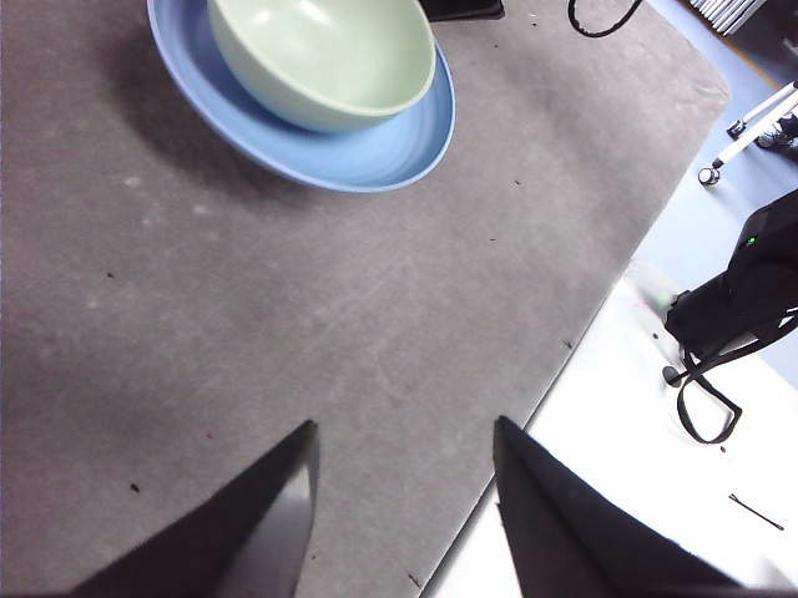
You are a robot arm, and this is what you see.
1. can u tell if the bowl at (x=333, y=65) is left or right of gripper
left
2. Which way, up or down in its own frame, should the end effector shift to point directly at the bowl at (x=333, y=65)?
up
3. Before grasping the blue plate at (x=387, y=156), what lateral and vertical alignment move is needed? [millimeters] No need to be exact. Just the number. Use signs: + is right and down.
-17, -23
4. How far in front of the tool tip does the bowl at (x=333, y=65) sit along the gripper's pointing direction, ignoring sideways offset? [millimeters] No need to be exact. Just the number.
366
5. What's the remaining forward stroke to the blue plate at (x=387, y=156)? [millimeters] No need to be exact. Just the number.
331
